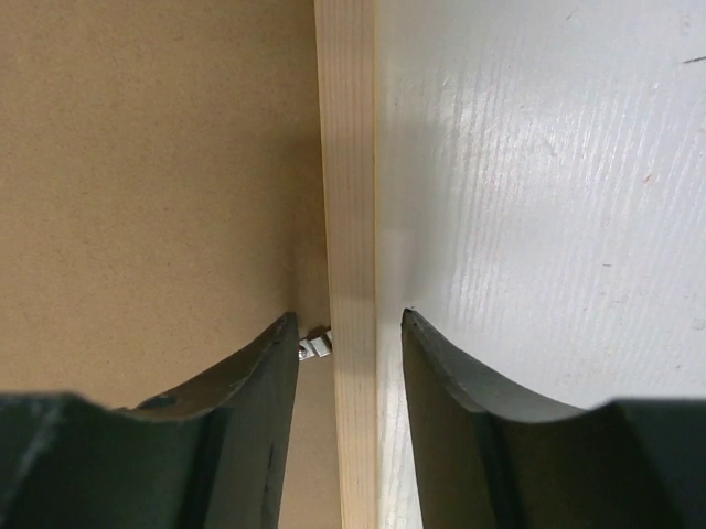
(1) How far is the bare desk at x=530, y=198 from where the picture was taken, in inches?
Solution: 5.4 inches
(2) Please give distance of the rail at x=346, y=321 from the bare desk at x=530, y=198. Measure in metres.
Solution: 0.073 metres
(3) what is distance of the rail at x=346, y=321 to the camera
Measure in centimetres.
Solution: 15.0 centimetres
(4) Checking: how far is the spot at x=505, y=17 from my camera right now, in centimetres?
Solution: 11.8 centimetres
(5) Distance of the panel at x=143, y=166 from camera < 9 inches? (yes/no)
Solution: yes
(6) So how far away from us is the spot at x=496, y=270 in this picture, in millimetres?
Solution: 146 millimetres
